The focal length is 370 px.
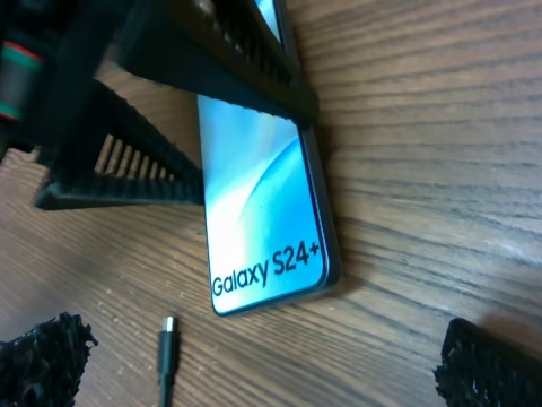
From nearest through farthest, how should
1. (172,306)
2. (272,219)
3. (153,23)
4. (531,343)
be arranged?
1. (153,23)
2. (531,343)
3. (272,219)
4. (172,306)

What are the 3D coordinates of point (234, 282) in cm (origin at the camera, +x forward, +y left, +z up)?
(15.3, 1.5, -3.3)

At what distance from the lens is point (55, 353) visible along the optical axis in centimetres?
8.1

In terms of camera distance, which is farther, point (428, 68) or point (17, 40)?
point (428, 68)

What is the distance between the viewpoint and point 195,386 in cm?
17.6

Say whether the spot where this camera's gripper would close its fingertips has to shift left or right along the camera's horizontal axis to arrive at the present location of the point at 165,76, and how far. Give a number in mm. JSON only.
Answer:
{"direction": "left", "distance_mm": 27}

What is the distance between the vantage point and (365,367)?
0.137 metres

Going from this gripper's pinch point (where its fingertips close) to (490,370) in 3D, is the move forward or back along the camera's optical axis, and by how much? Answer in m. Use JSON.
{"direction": "back", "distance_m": 0.018}

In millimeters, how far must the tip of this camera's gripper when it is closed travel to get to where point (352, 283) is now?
62

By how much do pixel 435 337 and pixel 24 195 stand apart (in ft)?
1.174

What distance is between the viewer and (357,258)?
14.8 centimetres

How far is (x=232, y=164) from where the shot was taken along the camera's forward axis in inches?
6.69

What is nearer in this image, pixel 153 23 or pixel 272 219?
pixel 153 23

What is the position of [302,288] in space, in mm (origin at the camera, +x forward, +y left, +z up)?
(130, -11, -30)

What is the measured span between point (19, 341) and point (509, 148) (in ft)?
0.506

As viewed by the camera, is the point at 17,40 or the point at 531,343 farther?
the point at 531,343

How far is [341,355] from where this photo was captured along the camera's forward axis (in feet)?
0.468

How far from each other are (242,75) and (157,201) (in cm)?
9.1

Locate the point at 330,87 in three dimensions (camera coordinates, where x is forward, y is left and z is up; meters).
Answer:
(0.176, -0.028, 0.056)

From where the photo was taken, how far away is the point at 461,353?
8.8 centimetres

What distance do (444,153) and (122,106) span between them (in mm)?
147

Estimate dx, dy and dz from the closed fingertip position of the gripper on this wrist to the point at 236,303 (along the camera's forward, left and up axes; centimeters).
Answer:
(5.5, 1.3, -0.7)

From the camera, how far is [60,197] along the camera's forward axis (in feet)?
0.478

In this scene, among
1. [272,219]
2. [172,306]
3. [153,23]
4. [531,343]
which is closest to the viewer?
[153,23]

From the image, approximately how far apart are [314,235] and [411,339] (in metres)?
0.051

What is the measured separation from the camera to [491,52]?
13.9cm

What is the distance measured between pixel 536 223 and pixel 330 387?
0.307 feet
